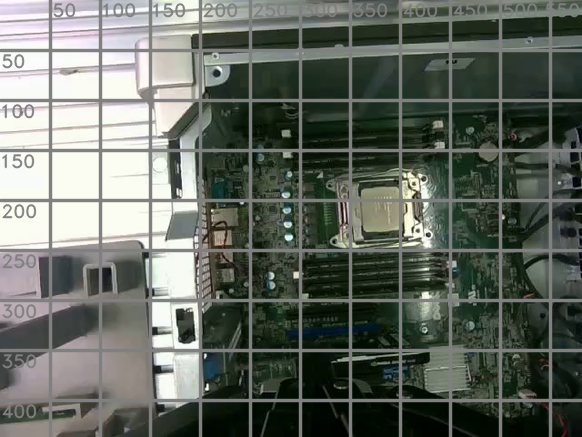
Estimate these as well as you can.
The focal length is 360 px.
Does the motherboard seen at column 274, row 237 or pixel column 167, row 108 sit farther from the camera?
The motherboard seen at column 274, row 237

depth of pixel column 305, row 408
9.9 cm

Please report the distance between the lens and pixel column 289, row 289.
35.2 cm

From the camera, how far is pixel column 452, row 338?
35.6 cm

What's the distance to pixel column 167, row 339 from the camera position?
36.7 cm

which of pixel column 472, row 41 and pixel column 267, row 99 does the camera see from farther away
Pixel column 267, row 99

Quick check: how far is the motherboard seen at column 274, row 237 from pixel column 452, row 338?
20.4 cm

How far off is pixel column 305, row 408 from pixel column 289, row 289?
25.4 cm

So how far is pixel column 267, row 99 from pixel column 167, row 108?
9.9 cm

